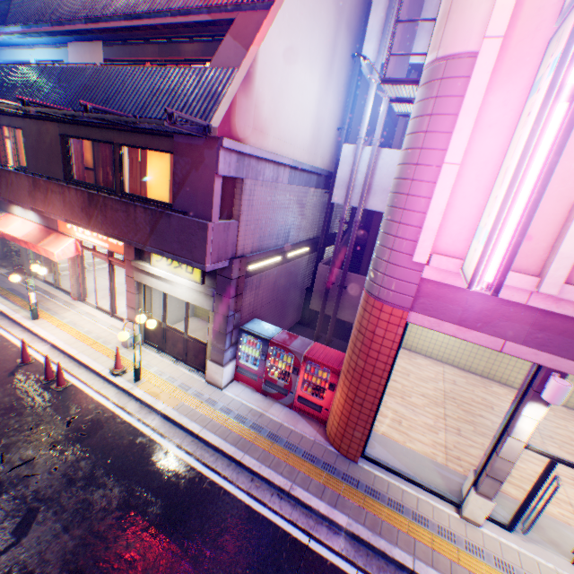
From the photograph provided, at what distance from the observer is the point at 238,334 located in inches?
368

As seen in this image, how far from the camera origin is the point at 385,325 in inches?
251

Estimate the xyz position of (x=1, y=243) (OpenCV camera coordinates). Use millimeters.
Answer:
(-15941, -2427, 16016)

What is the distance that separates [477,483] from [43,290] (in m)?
17.8

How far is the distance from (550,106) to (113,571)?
9.44 m

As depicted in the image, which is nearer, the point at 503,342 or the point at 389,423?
the point at 503,342

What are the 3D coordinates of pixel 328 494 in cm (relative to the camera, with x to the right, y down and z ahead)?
(98, 485, 671)

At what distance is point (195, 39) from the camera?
931cm

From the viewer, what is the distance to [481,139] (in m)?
4.87

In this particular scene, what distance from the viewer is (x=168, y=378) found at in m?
9.45

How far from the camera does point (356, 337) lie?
7051 mm

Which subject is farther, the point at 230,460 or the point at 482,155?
the point at 230,460

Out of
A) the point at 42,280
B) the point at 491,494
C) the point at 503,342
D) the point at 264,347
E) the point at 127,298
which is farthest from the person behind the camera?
the point at 42,280

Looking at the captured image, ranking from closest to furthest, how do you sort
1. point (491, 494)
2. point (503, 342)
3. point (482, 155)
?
1. point (482, 155)
2. point (503, 342)
3. point (491, 494)

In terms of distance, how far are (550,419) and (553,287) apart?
949cm

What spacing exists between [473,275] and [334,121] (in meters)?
10.0

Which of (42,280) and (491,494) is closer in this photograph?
(491,494)

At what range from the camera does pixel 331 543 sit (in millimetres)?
5980

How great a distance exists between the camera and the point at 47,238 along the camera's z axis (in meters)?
11.5

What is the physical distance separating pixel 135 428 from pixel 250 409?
3142mm

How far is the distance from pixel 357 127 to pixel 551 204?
11616 millimetres

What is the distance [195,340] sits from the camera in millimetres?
9633

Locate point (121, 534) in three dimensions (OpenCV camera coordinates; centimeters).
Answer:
(-320, 480, 555)
